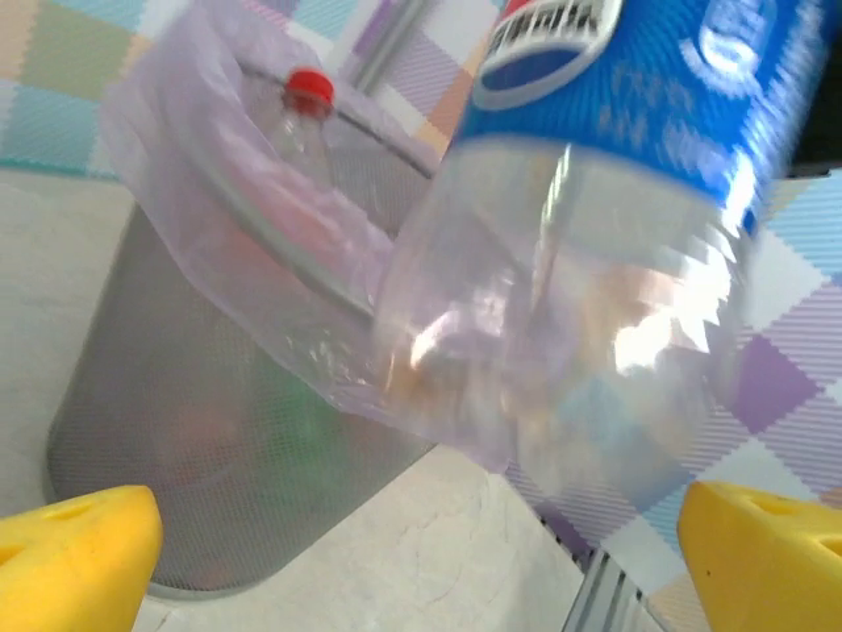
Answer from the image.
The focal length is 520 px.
**my fingertips and the bottle seen at column 653, row 102: how far apart?**
3.8 in

**Figure out whether the grey bin seen at column 176, row 407 lies left or right of the hand.**
Left

**What is the projected distance from the fingertips to the grey bin seen at column 176, row 407 along the approach direction?**
5.5 in

